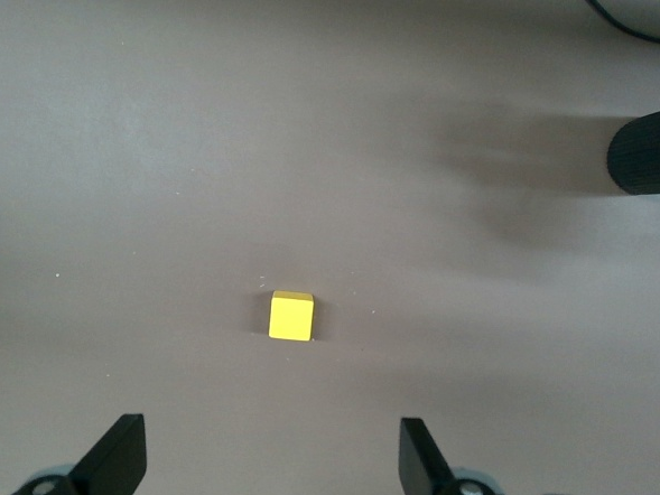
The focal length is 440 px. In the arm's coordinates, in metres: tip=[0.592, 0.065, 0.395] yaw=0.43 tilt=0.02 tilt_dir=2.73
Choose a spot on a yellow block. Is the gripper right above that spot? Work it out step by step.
Yellow block: at (291, 308)
Going straight down, the gripper lands at: (297, 285)
Gap right in the image ≈ -0.006 m
Gap up in the image ≈ -0.021 m
Image right, in the arm's axes = (cos(yaw), sin(yaw)) = (cos(0.43), sin(0.43)) = (0.909, 0.417)
Image up, in the arm's axes = (-sin(yaw), cos(yaw)) = (-0.417, 0.909)
Move = gap right × image right + gap up × image up = -0.006 × (0.909, 0.417) + (-0.021) × (-0.417, 0.909) = (0.003, -0.022) m
Goal = tip + move = (0.592, 0.065) + (0.003, -0.022) = (0.595, 0.043) m
Length of the move = √(0.003² + (-0.022)²) = 0.022 m
Lined up (within 0.02 m)? 0.022 ≥ 0.02, so no
